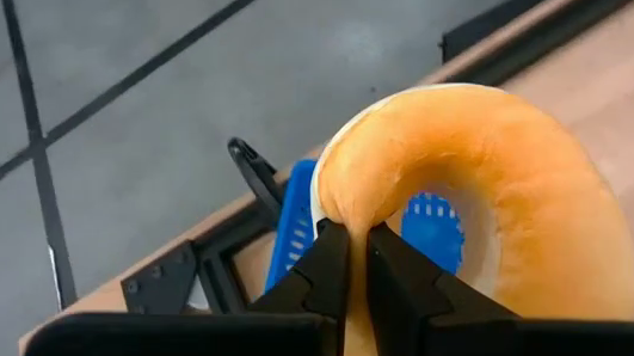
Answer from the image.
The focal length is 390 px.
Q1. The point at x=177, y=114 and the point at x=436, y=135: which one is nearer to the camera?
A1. the point at x=436, y=135

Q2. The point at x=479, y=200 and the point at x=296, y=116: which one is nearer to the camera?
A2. the point at x=479, y=200

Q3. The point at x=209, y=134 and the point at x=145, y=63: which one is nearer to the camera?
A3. the point at x=209, y=134

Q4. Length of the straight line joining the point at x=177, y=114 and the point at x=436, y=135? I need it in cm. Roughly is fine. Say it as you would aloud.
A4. one hundred forty-nine centimetres

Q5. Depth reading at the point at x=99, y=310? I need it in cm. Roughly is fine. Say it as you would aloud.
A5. thirty centimetres

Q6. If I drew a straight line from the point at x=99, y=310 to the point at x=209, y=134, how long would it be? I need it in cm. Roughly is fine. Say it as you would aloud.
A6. one hundred thirteen centimetres

